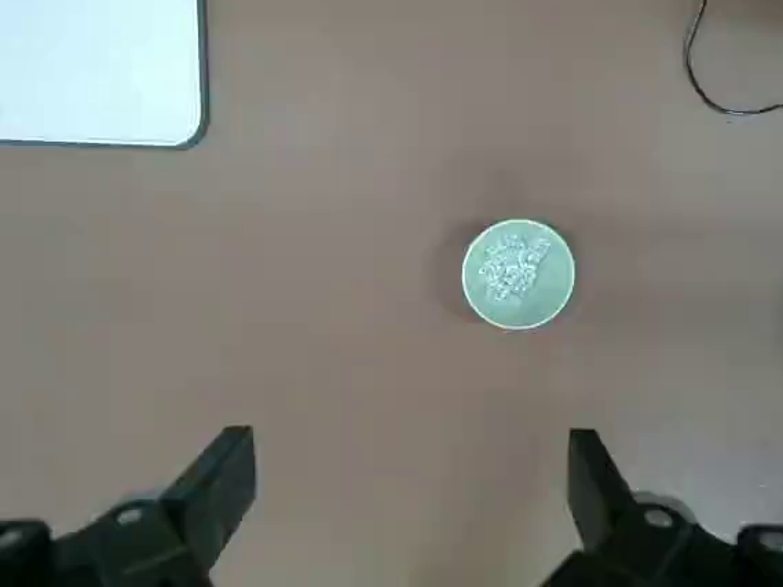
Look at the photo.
Query: To pick up the small green bowl at (542, 301), how wide is it across in m? A rough figure will do.
Result: Around 0.12 m
Query: Depth of the small green bowl at (542, 301) from the viewer in m? A rough figure will do.
Result: Around 0.58 m
